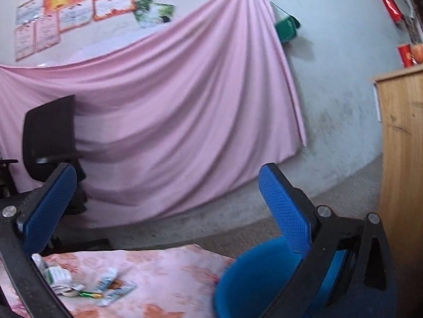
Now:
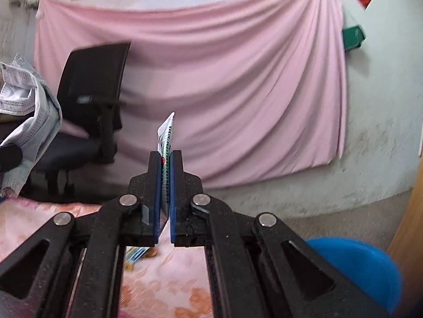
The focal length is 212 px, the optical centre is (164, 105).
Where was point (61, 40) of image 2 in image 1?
[15, 104]
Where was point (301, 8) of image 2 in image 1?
[230, 17]
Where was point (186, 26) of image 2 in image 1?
[122, 67]
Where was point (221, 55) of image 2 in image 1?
[161, 85]
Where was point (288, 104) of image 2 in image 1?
[237, 112]
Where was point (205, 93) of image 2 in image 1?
[154, 124]
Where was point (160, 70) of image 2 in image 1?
[109, 113]
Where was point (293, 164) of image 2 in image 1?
[259, 165]
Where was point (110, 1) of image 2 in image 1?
[51, 57]
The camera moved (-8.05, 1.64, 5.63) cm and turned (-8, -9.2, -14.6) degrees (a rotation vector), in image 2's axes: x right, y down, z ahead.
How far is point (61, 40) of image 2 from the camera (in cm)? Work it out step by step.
Same point in image 1: (15, 104)
Lens distortion: too large to triangulate
Estimated depth ≈ 114.9 cm
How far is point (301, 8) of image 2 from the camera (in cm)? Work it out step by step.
Same point in image 1: (230, 17)
Lens distortion: too large to triangulate
Estimated depth ≈ 90.9 cm
